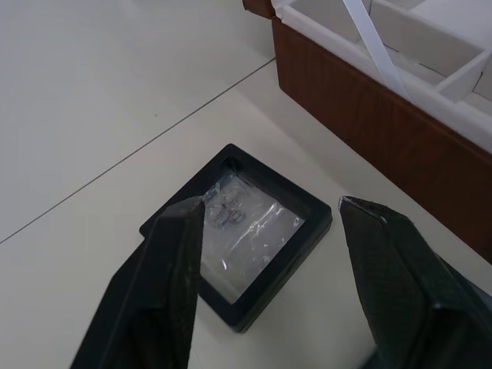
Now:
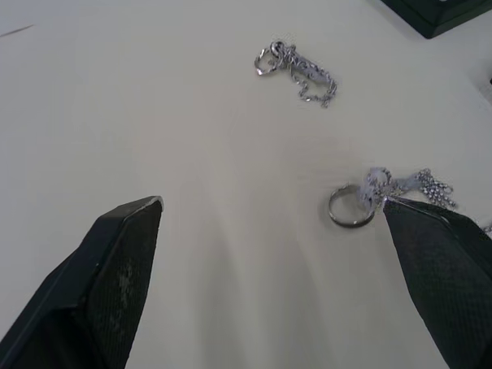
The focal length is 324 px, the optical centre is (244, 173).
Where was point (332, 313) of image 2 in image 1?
out of view
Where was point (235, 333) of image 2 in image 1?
out of view
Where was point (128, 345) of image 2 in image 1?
on the gripper
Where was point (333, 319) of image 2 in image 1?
out of view
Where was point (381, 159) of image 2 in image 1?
out of view
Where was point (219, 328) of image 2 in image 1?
out of view
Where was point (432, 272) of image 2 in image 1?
on the gripper
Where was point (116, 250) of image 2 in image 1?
on the gripper
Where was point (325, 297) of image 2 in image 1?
out of view
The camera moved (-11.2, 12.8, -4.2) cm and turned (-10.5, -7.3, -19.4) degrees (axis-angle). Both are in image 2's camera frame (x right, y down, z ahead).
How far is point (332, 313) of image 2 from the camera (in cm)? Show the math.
Same point in image 1: out of view, so can't triangulate
Depth ≈ 13.2 cm
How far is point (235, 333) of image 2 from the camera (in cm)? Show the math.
Same point in image 1: out of view, so can't triangulate
Depth ≈ 13.6 cm
